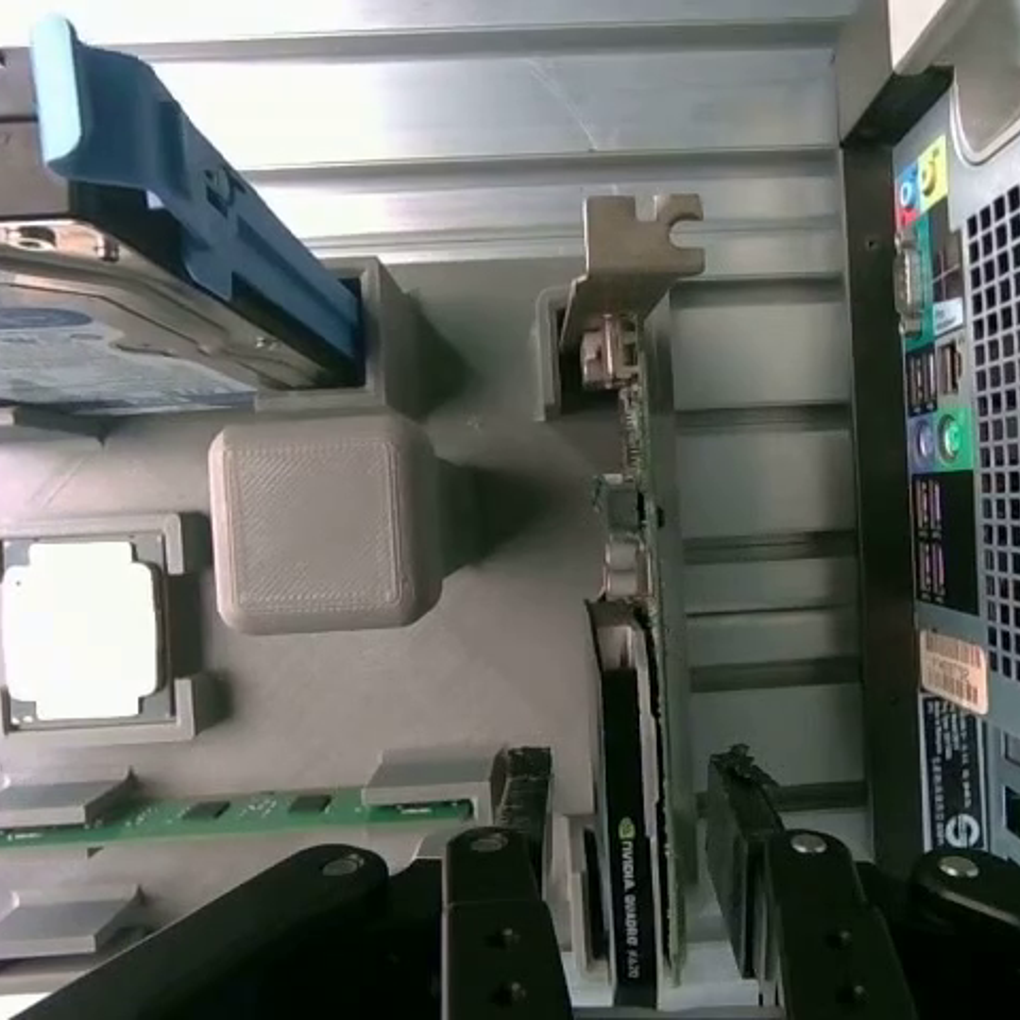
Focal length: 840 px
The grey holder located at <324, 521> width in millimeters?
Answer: 30 millimeters
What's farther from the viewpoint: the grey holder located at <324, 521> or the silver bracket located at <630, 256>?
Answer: the silver bracket
